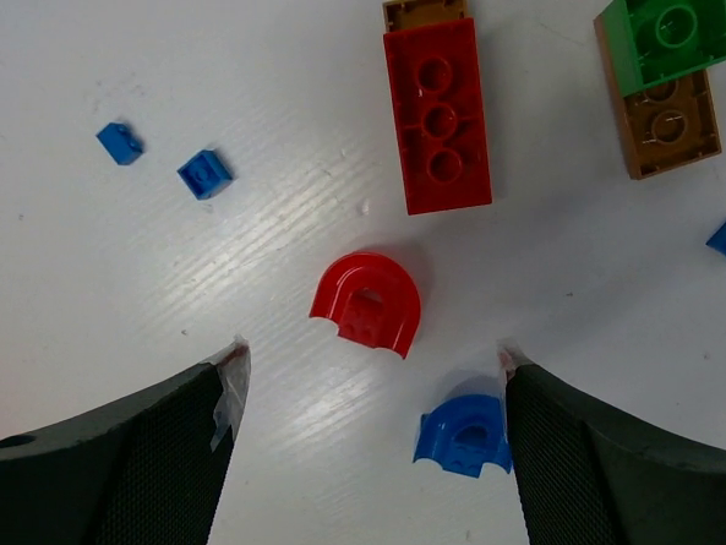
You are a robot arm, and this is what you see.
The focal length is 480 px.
Input: For an observer opposite the camera and looking at it, does the brown lego brick at pixel <667, 127> appear to the left of the red studded plastic brick at pixel <431, 60>?
Output: Yes.
Input: To crop this photo so the brown lego brick at pixel <667, 127> stays in but the red studded plastic brick at pixel <431, 60> is cut off, which side should I trim from, right or left?
Output: Left.
